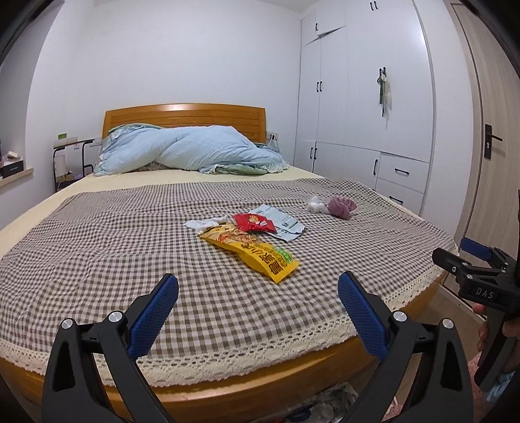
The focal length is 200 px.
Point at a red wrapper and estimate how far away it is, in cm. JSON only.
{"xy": [254, 222], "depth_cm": 47.8}
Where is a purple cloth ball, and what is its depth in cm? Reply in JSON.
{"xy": [340, 207], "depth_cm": 57.6}
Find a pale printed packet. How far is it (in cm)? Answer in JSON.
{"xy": [280, 222], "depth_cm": 52.5}
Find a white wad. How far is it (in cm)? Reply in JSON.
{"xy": [314, 205], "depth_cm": 61.5}
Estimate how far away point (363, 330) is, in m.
0.07
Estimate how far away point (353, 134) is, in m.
1.44
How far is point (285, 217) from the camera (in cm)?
54.4
